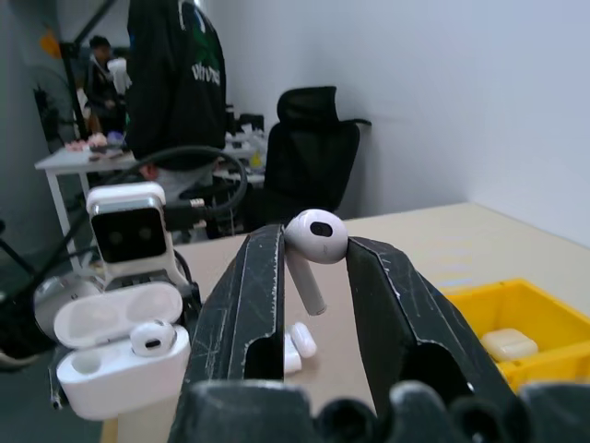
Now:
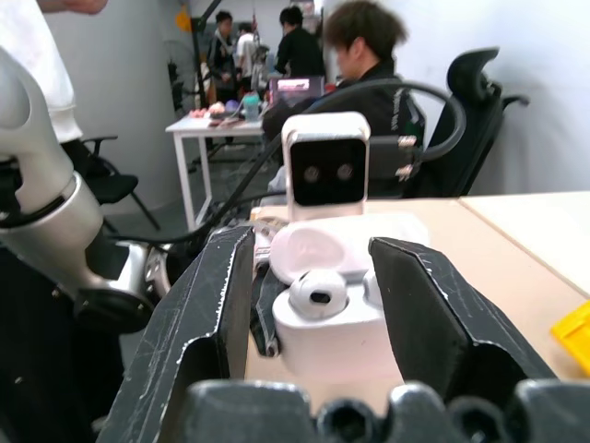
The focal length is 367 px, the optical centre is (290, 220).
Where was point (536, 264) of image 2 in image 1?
hidden
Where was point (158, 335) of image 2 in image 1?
on the gripper
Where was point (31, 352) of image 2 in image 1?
out of view
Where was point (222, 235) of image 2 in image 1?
on the gripper
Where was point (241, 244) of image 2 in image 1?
on the gripper
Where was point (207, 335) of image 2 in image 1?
on the gripper
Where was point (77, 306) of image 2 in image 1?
out of view
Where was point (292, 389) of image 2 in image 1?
on the gripper
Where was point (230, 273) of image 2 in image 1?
on the gripper
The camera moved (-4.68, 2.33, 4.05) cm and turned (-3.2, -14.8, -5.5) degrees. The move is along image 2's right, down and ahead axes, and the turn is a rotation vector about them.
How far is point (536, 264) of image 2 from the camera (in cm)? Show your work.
In image 1: hidden, so can't triangulate
Depth by eye ≈ 48.5 cm
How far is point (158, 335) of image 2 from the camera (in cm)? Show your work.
In image 1: it moves with the camera, so can't triangulate
Depth by eye ≈ 5.8 cm
